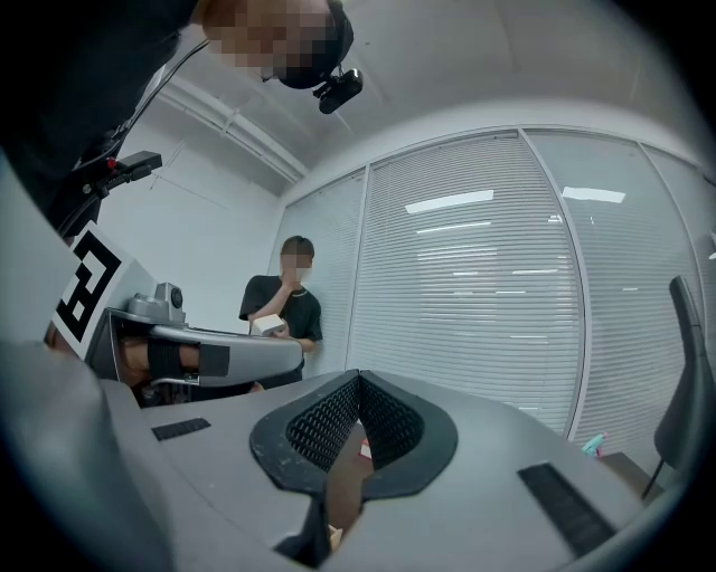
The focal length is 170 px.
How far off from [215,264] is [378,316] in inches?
60.84

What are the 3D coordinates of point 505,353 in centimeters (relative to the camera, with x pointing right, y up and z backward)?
(52.7, -24.2, -47.9)

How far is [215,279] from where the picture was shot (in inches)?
49.88

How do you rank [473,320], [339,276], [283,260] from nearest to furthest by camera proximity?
1. [473,320]
2. [283,260]
3. [339,276]

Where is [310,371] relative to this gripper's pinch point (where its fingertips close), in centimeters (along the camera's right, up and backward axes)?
(-30.8, -48.1, -87.2)

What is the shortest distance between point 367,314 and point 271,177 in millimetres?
2093

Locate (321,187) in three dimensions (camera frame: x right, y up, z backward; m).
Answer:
(-0.343, 0.889, -1.347)

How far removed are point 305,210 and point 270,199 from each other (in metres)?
0.738

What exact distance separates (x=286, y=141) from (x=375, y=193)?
5.586 feet

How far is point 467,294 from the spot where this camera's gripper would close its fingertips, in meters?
0.665

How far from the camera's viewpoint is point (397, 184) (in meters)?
0.936

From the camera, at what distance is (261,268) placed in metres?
1.607

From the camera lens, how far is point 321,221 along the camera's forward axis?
1.245 metres

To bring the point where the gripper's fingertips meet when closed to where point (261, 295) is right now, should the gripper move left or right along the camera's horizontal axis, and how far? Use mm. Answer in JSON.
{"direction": "left", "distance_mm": 552}

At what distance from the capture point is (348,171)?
3.904ft

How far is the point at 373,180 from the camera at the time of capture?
106.5 centimetres

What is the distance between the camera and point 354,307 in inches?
35.61

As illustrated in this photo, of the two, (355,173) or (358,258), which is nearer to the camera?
(358,258)

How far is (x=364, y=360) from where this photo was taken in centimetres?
79.9

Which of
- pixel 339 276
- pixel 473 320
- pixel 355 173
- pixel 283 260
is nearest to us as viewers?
pixel 473 320

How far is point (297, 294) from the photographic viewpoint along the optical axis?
941mm

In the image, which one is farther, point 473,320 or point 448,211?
point 448,211

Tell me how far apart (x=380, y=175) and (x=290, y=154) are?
1.073m

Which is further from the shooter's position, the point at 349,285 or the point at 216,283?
the point at 216,283

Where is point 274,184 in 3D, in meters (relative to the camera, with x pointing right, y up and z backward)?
(-1.063, 1.273, -1.773)

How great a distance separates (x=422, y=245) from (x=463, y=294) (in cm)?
30.0

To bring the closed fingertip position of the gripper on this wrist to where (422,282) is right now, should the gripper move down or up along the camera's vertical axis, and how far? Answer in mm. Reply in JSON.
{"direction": "up", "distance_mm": 76}
